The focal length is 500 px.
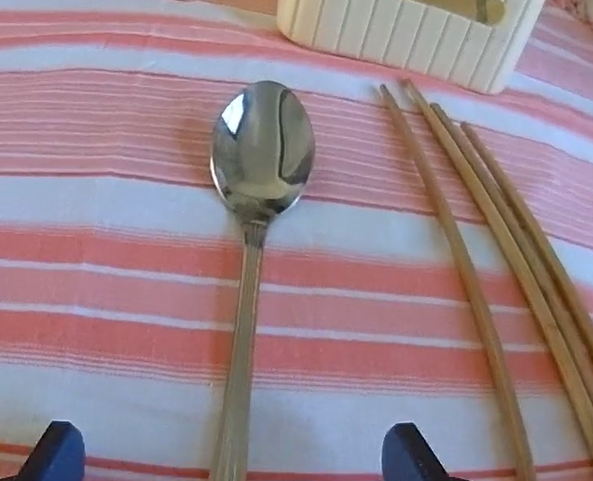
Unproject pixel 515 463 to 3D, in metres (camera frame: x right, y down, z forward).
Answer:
(0.071, 0.067, 0.136)

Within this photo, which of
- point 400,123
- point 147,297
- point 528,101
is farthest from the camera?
point 528,101

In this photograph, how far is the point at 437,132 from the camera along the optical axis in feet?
0.81

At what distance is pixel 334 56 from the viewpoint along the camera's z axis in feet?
0.96

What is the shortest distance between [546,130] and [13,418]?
1.061 feet

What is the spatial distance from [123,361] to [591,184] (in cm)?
28.0

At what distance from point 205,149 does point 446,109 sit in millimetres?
147

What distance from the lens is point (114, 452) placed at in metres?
0.11

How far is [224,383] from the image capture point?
0.13 metres

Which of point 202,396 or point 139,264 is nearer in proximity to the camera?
point 202,396

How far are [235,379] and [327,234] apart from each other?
6.9 cm

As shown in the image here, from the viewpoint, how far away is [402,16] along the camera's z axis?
271 mm

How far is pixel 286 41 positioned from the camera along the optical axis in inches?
11.48

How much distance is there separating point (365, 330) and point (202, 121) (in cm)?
11.8

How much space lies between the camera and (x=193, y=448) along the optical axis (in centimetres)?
11.9

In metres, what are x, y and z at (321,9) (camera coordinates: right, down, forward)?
(0.018, -0.135, 0.271)

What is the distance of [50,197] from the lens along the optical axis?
0.546 feet

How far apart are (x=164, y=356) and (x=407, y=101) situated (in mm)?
200

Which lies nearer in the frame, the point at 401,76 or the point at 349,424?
the point at 349,424

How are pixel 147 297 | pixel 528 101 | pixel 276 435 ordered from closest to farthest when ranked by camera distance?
1. pixel 276 435
2. pixel 147 297
3. pixel 528 101

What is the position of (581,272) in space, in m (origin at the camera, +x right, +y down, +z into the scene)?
(0.134, 0.011, 0.208)

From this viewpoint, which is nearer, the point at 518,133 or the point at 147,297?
the point at 147,297

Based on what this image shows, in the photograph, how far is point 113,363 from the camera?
13.0 centimetres
